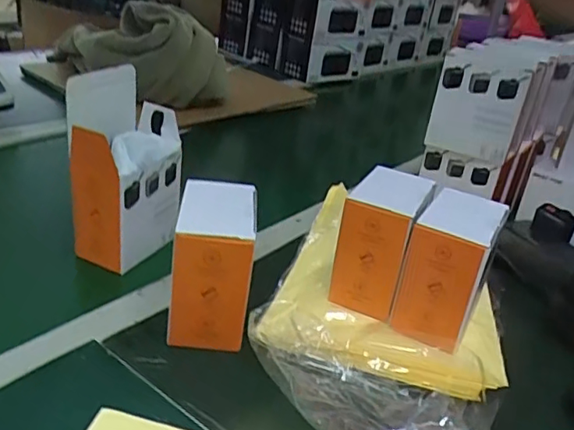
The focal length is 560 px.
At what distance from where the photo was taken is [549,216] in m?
0.669

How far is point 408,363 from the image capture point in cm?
46.4

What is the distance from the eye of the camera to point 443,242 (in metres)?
0.454

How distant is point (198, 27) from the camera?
37.43 inches

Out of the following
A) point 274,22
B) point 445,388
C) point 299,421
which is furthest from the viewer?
point 274,22

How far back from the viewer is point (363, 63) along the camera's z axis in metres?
1.425

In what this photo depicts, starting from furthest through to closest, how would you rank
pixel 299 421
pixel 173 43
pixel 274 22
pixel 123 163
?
pixel 274 22 → pixel 173 43 → pixel 123 163 → pixel 299 421

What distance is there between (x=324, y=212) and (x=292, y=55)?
28.64 inches

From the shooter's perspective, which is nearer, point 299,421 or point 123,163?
point 299,421

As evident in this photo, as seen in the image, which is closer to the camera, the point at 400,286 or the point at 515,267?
the point at 400,286

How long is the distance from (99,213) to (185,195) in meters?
0.103

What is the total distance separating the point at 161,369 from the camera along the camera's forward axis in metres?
0.451

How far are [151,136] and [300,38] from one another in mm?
780

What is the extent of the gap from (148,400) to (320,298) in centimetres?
19.0

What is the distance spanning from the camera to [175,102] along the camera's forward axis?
90.9 centimetres

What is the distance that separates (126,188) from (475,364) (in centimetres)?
34.5

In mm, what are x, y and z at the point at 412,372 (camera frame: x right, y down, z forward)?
(102, 129, 461)

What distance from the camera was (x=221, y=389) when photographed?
441 millimetres

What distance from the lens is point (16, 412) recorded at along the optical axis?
15.52 inches

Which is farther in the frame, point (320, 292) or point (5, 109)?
point (5, 109)

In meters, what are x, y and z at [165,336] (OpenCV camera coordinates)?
(-0.102, 0.103, 0.475)

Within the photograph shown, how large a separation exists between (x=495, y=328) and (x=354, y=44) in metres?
0.982

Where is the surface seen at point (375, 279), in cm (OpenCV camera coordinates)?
(8.0, 5.8, 50.7)
